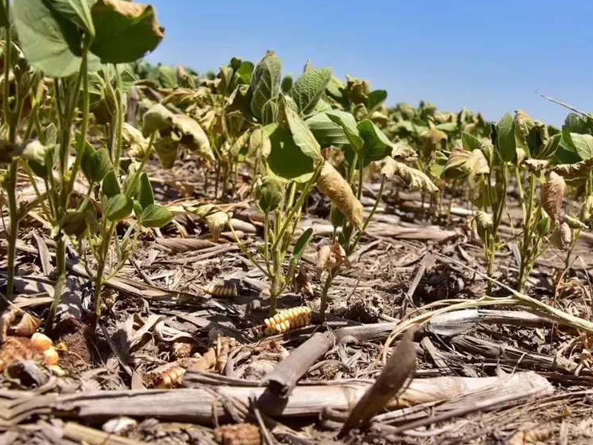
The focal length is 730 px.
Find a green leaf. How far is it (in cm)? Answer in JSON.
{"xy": [45, 32], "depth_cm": 40.2}
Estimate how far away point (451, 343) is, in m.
0.558
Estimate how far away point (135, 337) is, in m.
0.526
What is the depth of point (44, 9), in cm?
40.1
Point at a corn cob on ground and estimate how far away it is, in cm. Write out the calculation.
Pixel: (284, 321)
Endpoints: (254, 332), (311, 311)
Span in pixels = √((311 - 254)² + (332 - 311)²) = 61 px
True span ≈ 4.5 cm
Distance from the camera = focal length × true span / span in pixels = 730 × 4.5 / 61 = 53.9 cm
